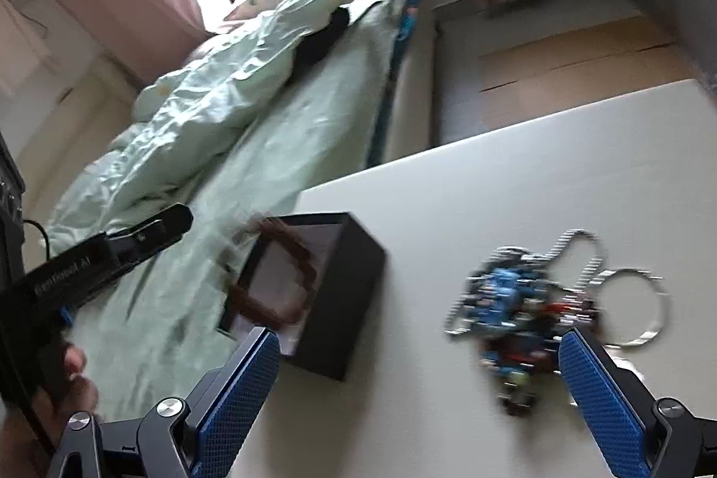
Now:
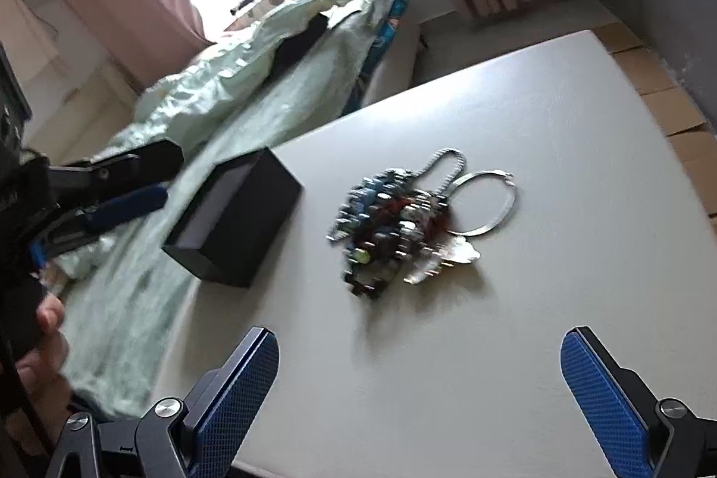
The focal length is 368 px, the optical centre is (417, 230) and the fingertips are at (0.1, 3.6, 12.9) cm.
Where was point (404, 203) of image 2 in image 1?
[556, 310]
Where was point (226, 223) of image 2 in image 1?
[318, 310]
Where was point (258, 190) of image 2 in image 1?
[342, 265]
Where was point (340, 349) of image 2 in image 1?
[493, 468]
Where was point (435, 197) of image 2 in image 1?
[587, 303]
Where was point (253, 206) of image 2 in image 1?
[338, 283]
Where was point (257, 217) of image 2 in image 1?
[343, 294]
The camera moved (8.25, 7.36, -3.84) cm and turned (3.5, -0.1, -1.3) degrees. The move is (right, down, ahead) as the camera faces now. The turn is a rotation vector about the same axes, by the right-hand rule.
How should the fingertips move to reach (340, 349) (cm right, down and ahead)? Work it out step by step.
Same point in image 1: (493, 468)
Lens distortion: too large to triangulate
Estimated depth ≈ 19.6 cm
Right of the camera ≈ -4.3 cm
Down from the camera ≈ 6.7 cm
From the fingertips = (right, down, depth) − fingertips = (-4.3, 6.7, 19.6) − (0.1, 3.6, 12.9) = (-4.4, 3.1, 6.7) cm
Is that point where the fingertips would close? no
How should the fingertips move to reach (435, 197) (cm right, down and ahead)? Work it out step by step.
Same point in image 1: (587, 303)
Lens distortion: too large to triangulate
Estimated depth ≈ 22.3 cm
Right of the camera = (x − centre x) × depth / focal length = (435 − 417) × 22.3 / 368 = 1.1 cm
Down from the camera = (y − centre y) × depth / focal length = (197 − 230) × 22.3 / 368 = -2.0 cm
From the fingertips = (right, down, depth) − fingertips = (1.1, -2.0, 22.3) − (0.1, 3.6, 12.9) = (1.0, -5.6, 9.4) cm
Is that point where the fingertips would close? no
